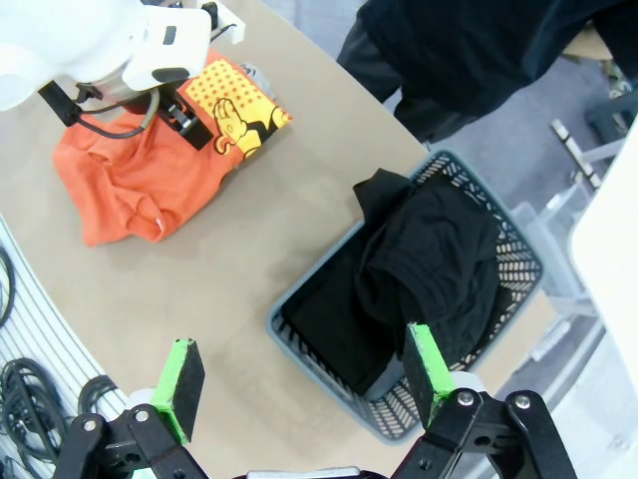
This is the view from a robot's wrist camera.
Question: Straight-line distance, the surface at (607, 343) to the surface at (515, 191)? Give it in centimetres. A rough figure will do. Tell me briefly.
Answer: I'd say 95 cm.

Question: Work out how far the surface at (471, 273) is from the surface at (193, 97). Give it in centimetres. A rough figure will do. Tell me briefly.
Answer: That's roughly 41 cm.

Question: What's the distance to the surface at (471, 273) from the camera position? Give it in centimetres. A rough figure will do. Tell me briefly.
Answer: It's roughly 34 cm from the lens.

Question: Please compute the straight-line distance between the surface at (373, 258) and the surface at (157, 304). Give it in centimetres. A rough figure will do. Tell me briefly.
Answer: Looks like 32 cm.

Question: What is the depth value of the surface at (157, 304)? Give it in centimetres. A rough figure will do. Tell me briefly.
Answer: It's roughly 48 cm from the lens.

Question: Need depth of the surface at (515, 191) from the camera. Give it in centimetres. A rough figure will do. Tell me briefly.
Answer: About 151 cm.

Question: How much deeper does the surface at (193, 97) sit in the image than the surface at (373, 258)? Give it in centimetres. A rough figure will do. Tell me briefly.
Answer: It's 6 cm farther away.

